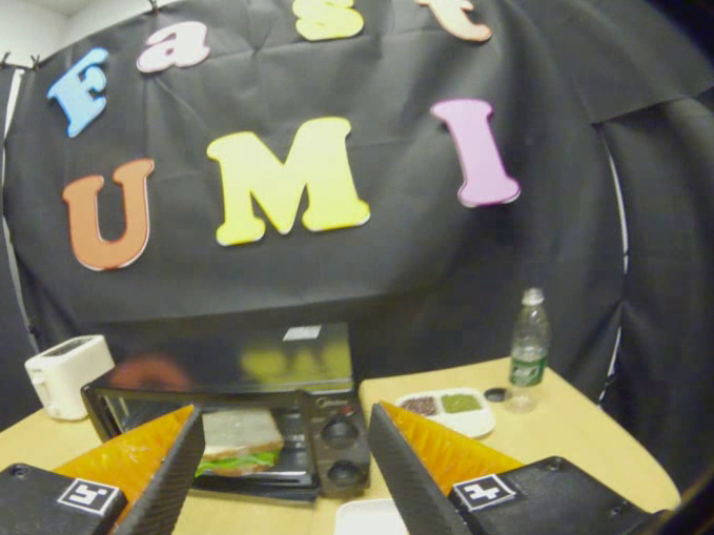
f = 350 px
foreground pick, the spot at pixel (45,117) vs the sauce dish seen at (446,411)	sauce dish seen at (446,411)
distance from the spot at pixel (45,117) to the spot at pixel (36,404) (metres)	1.158
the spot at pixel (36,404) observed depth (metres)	0.651
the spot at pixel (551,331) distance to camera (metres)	0.804
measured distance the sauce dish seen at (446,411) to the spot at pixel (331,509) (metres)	0.294
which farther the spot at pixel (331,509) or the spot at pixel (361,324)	spot at pixel (361,324)
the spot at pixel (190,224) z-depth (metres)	0.746
